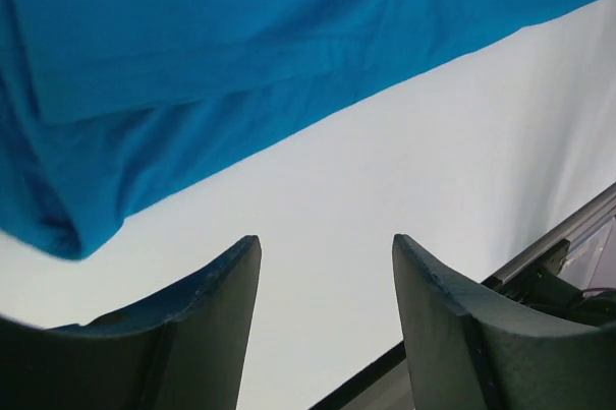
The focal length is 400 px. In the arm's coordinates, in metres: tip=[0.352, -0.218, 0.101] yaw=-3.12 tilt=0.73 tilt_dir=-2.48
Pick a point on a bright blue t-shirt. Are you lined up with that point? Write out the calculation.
Bright blue t-shirt: at (255, 42)
Going straight down, the gripper lands at: (232, 167)
Error right in the picture ≈ 0.016 m
Error up in the picture ≈ 0.062 m
Picture right, in the arm's axes = (cos(yaw), sin(yaw)) = (cos(-3.12), sin(-3.12)) = (-1.000, -0.022)
Picture up, in the arm's axes = (-sin(yaw), cos(yaw)) = (0.022, -1.000)
Move = error right · picture right + error up · picture up = 0.016 · (-1.000, -0.022) + 0.062 · (0.022, -1.000) = (-0.015, -0.062) m
Target = tip + move = (0.352, -0.218) + (-0.015, -0.062) = (0.337, -0.280) m
Distance to move = √((-0.015)² + (-0.062)²) = 0.064 m
Lined up (within 0.02 m)? 0.064 ≥ 0.02, so no
